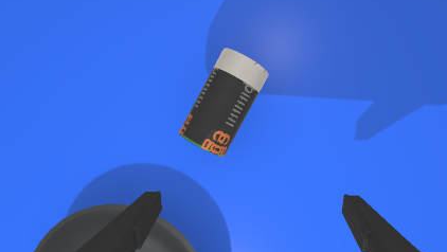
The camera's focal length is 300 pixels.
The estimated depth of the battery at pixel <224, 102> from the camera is eighteen centimetres.
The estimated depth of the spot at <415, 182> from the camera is nineteen centimetres.
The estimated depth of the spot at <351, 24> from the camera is twenty centimetres.
